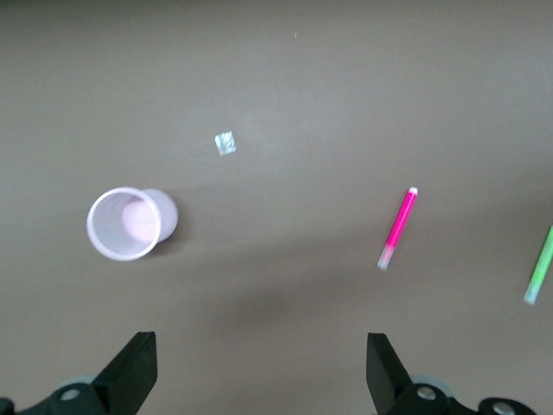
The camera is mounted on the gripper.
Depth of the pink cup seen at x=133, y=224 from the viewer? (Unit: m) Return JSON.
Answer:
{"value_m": 0.531}
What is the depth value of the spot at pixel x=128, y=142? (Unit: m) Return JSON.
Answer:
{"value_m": 0.525}
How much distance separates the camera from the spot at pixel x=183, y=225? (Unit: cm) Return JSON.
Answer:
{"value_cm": 53.9}
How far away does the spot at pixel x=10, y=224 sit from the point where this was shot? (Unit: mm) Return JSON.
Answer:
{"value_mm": 532}
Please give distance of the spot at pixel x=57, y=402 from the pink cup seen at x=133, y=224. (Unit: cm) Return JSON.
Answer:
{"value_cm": 45.6}
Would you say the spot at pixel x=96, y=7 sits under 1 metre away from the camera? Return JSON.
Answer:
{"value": true}
